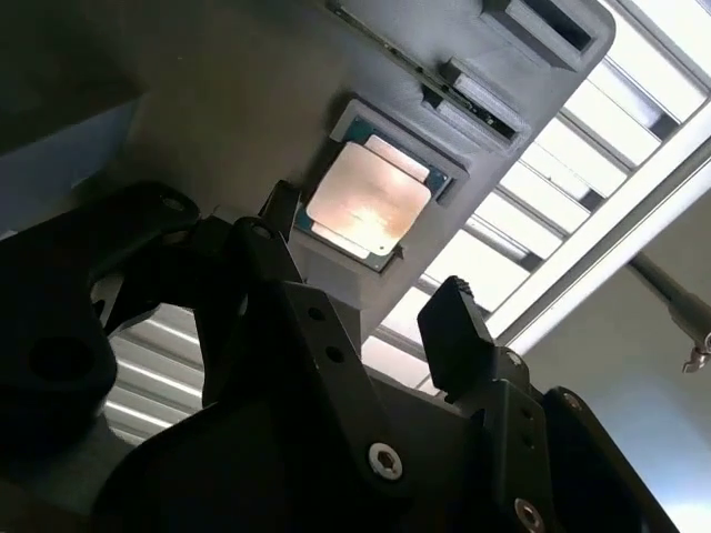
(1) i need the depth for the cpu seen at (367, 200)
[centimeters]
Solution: 18.1 cm
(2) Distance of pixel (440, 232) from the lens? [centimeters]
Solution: 20.5 cm
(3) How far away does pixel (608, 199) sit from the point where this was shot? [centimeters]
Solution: 20.6 cm
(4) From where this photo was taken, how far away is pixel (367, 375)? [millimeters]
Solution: 77 mm
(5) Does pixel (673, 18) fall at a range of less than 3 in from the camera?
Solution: No
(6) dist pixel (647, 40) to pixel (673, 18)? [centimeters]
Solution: 1.1 cm
